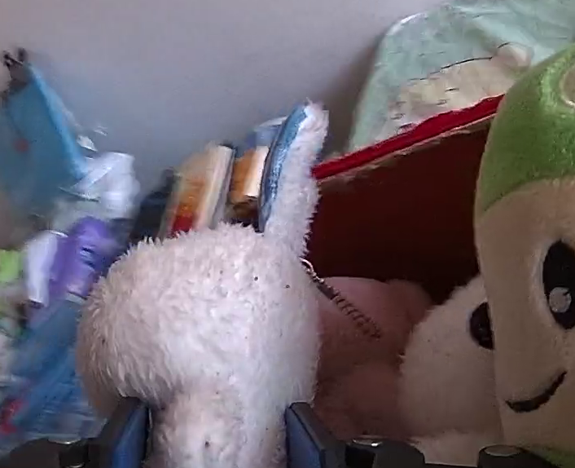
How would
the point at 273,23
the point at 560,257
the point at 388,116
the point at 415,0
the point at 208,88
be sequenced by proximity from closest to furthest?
1. the point at 560,257
2. the point at 388,116
3. the point at 415,0
4. the point at 273,23
5. the point at 208,88

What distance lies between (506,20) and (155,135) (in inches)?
22.28

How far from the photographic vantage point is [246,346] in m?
0.124

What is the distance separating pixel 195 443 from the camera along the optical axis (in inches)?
4.46

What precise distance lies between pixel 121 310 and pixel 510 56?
0.441 m

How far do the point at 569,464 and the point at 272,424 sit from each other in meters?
0.062

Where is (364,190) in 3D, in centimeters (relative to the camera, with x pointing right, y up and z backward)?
(3.4, 1.9, -26.4)

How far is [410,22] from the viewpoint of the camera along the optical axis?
0.631 meters

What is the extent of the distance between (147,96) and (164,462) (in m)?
0.793

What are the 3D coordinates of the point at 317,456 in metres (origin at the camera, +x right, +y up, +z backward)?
(0.006, -0.039, -0.102)

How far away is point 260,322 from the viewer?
0.418 feet

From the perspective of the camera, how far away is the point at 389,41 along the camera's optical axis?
0.634 m

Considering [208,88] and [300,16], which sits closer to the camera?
[300,16]

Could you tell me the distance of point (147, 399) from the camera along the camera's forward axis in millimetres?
120

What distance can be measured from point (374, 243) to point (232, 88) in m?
0.563

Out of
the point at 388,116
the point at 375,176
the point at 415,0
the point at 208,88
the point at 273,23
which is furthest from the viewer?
the point at 208,88

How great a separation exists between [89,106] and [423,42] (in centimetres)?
54.0

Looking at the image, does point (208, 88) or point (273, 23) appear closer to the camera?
point (273, 23)

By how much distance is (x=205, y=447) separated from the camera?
0.372 feet

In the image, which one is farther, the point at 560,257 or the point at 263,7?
the point at 263,7

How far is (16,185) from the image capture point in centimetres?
93.0

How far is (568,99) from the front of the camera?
0.109 m

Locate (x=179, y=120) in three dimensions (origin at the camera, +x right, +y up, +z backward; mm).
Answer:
(-155, 167, -868)
